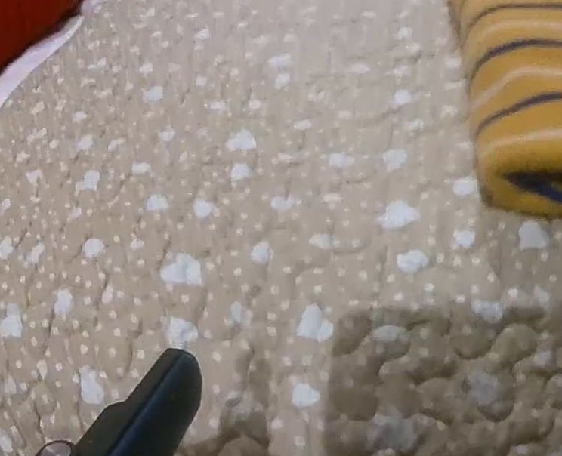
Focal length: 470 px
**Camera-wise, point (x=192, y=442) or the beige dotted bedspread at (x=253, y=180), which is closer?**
Point (x=192, y=442) is closer to the camera.

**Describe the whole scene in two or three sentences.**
A quilted beige cover with white dots and larger white patches fills most of the view. A folded yellow cloth with dark and pale stripes lies at the upper right, and something red shows in the upper left corner. A dark gripper finger reaches in from the bottom left, and a shadow falls across the lower right.

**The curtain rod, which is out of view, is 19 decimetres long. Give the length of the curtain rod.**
19 decimetres

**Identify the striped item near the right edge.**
It is a folded or rolled piece of fabric, possibly a blanket or towel.

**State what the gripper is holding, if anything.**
Nothing that can be seen.

